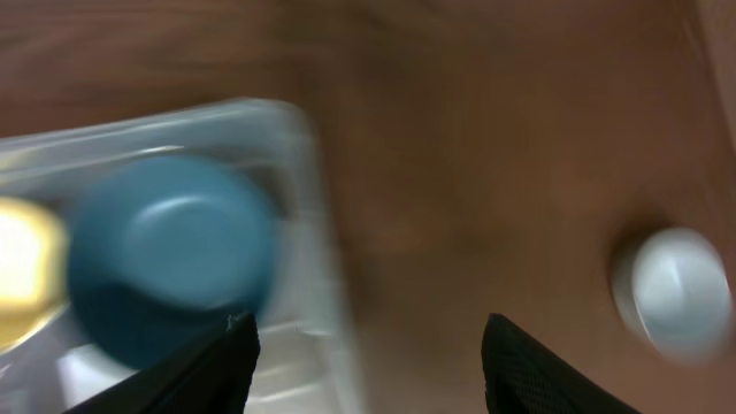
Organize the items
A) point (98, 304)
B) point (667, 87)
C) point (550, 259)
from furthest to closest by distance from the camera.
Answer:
point (667, 87) > point (550, 259) > point (98, 304)

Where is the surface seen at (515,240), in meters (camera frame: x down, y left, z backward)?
(0.041, -0.175, -0.430)

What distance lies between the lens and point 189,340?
324mm

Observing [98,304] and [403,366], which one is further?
[403,366]

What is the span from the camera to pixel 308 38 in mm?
417

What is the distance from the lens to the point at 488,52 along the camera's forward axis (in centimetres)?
45.0

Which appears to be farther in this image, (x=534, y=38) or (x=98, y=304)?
(x=534, y=38)

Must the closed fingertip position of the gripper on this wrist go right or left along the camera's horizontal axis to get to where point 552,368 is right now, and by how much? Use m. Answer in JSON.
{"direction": "right", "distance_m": 0.033}

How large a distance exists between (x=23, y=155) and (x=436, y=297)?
439mm

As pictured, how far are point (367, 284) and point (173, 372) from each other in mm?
340

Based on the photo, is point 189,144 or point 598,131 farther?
point 598,131

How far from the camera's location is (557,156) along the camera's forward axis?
17.67 inches

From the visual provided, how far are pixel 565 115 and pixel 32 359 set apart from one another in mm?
625

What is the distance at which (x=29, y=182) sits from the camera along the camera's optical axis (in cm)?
35.6

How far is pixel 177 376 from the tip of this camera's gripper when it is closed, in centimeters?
4.4

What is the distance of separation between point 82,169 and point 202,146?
0.116 meters

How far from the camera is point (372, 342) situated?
398 millimetres

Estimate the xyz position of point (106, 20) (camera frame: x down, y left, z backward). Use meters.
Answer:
(-0.190, 0.264, -0.378)

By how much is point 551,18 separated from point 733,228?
1.171ft

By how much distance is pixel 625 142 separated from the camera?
0.464 meters

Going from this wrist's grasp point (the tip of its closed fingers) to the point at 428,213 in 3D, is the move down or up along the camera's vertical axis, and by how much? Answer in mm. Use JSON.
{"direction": "up", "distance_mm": 26}

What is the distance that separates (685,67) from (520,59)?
0.234 meters

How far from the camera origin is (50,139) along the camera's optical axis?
1.188 feet

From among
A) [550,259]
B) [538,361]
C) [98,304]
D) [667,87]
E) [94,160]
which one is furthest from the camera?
[667,87]

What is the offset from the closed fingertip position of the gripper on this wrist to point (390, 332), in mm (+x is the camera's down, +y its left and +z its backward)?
(103, -28, -307)

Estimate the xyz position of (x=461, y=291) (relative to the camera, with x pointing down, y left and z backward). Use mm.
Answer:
(96, -108, -417)

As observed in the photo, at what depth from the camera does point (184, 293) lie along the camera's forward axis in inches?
13.53
